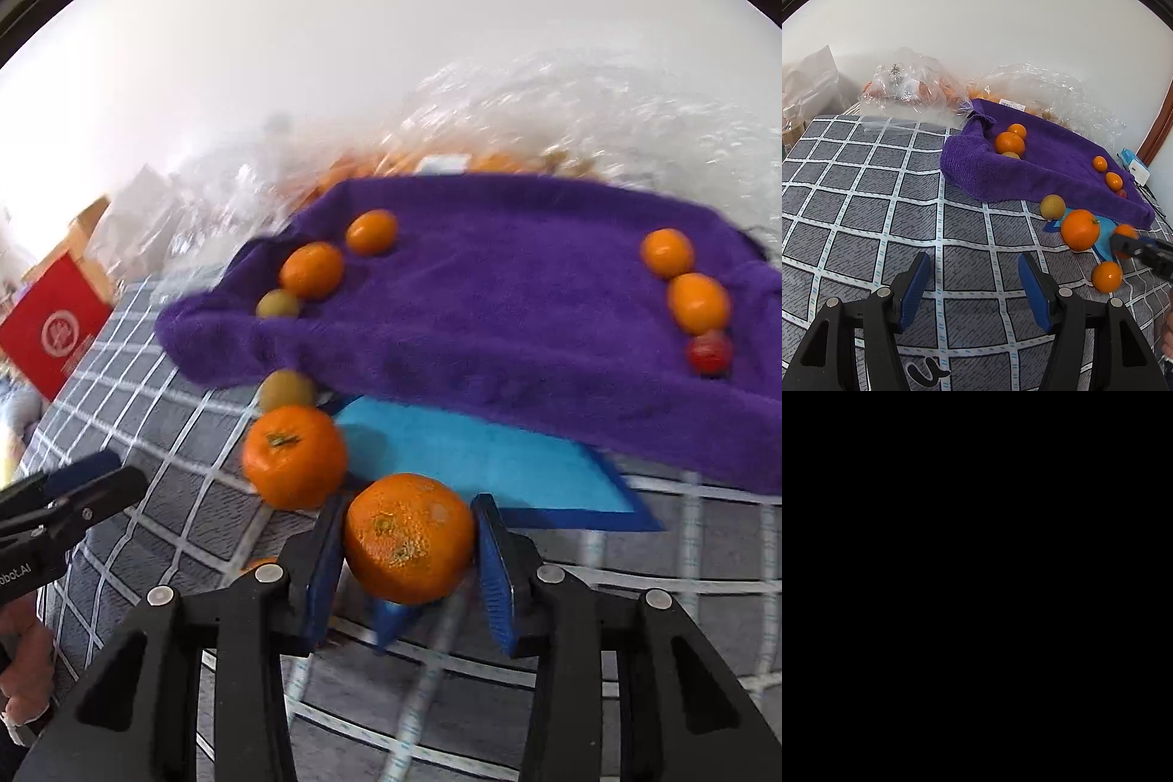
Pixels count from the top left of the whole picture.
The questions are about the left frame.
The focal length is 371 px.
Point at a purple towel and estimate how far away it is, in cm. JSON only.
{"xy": [522, 313], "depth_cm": 18.2}
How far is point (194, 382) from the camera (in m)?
0.197
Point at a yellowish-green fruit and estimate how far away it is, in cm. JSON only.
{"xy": [285, 389], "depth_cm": 15.9}
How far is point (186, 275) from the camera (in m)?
0.297
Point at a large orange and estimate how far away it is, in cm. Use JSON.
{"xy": [409, 546], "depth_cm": 9.4}
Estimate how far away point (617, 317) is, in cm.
16.8
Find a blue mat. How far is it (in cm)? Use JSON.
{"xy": [480, 461], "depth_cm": 14.2}
